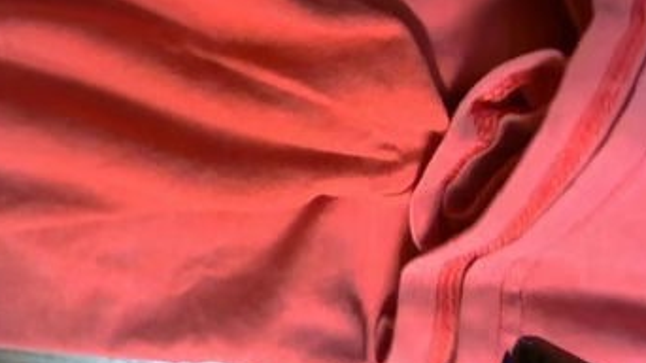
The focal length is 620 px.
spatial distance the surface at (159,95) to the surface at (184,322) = 7.7 cm
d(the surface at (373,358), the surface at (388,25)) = 10.9 cm
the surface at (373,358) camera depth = 21.0 cm
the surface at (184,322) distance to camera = 19.5 cm
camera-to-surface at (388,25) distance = 16.4 cm
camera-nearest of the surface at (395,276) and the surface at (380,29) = the surface at (380,29)
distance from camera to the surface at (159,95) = 15.9 cm
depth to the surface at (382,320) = 20.6 cm
